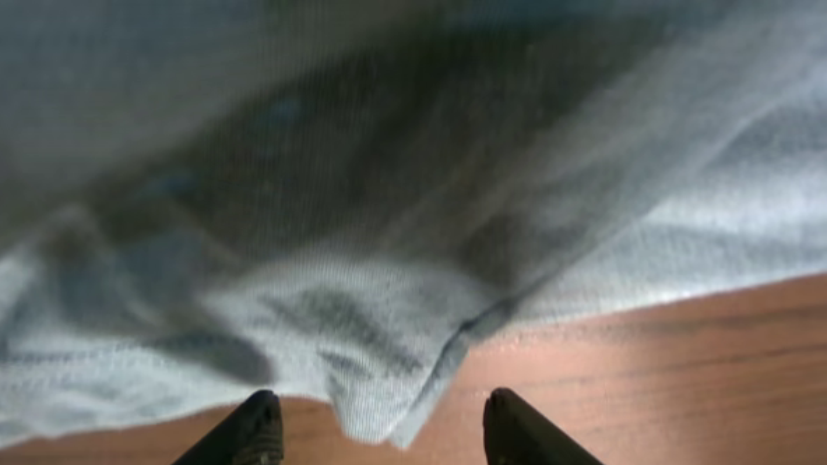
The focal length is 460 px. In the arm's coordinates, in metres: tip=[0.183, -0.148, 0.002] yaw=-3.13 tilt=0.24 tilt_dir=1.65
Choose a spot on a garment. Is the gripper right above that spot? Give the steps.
Garment: at (270, 190)
Where the gripper would land: (378, 403)
Offset right in the image ≈ -0.016 m
Offset up in the image ≈ 0.049 m
Image right, in the arm's axes = (cos(yaw), sin(yaw)) = (cos(-3.13), sin(-3.13)) = (-1.000, -0.012)
Image up, in the arm's axes = (-sin(yaw), cos(yaw)) = (0.012, -1.000)
Move = offset right · image right + offset up · image up = -0.016 · (-1.000, -0.012) + 0.049 · (0.012, -1.000) = (0.017, -0.049) m
Target = tip + move = (0.183, -0.148) + (0.017, -0.049) = (0.200, -0.197) m
Distance to move = √(0.017² + (-0.049)²) = 0.052 m
Lined up (within 0.02 m)? 0.052 ≥ 0.02, so no
